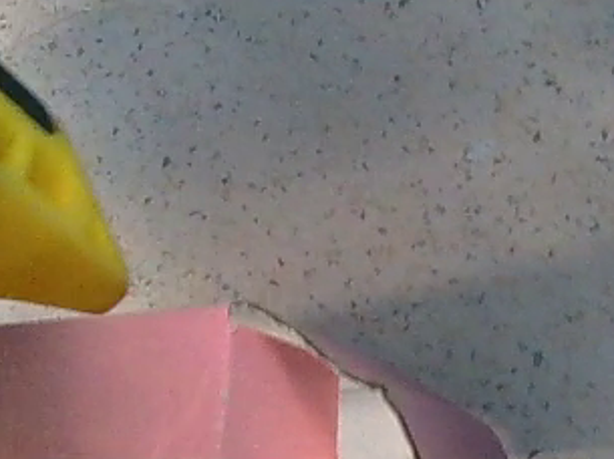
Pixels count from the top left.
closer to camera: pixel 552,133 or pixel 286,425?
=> pixel 286,425
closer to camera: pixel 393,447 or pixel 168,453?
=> pixel 168,453
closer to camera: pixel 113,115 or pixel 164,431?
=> pixel 164,431
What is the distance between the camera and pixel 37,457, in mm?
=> about 132 mm
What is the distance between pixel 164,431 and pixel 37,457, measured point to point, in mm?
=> about 24 mm
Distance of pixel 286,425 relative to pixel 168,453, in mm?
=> about 24 mm
